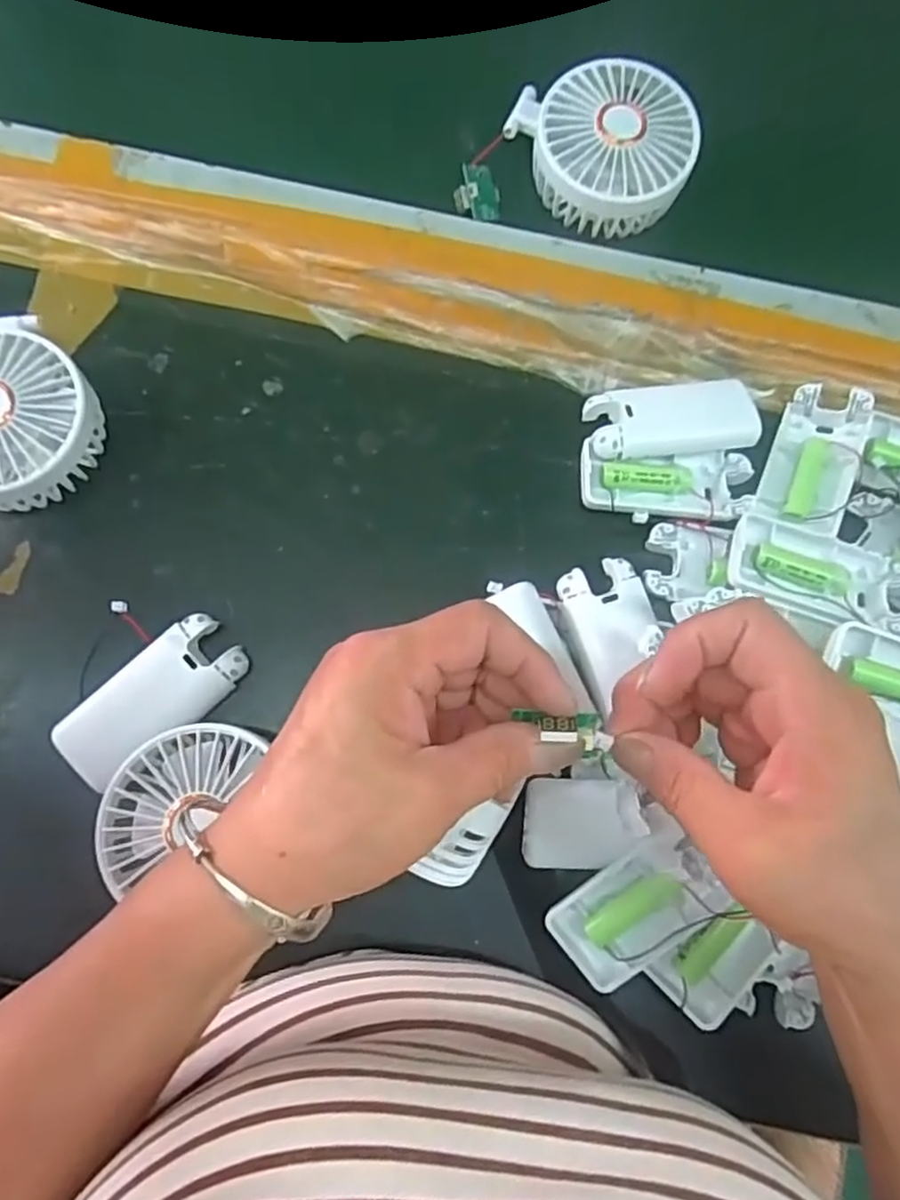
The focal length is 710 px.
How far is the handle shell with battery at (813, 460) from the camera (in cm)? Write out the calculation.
Edge pixels: (859, 388), (810, 529)
Actual size ≈ 8.1 cm
Size in the image = sqrt((859 - 810)^2 + (529 - 388)^2) = 149 px
Distance = focal length * actual size / size in the image = 710 * 8.1 / 149 = 38.6 cm
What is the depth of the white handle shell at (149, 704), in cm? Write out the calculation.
Edge pixels: (82, 781), (239, 646)
Actual size ≈ 10.3 cm
Size in the image = sqrt((239 - 82)^2 + (781 - 646)^2) = 207 px
Distance = focal length * actual size / size in the image = 710 * 10.3 / 207 = 35.3 cm
